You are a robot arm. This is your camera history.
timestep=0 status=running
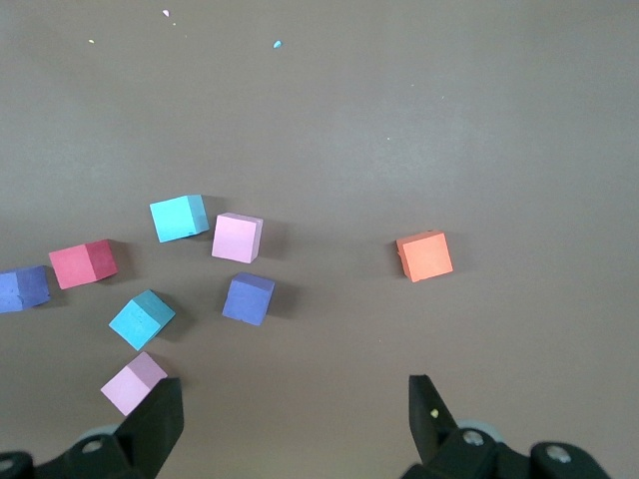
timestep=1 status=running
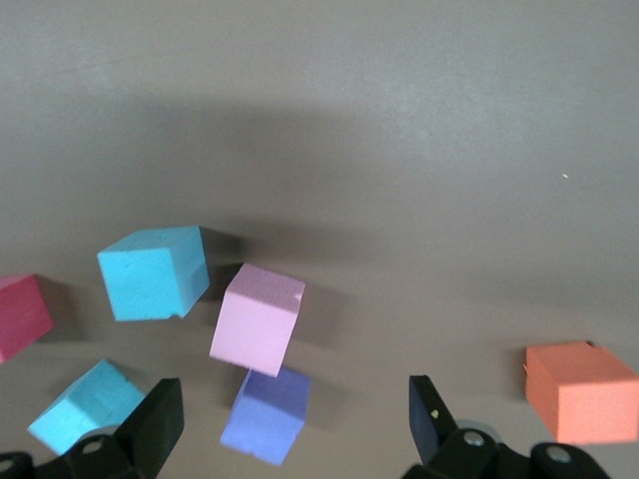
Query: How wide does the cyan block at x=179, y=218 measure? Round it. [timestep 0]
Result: 8 cm
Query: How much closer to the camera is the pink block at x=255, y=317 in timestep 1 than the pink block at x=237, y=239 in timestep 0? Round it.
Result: 26 cm
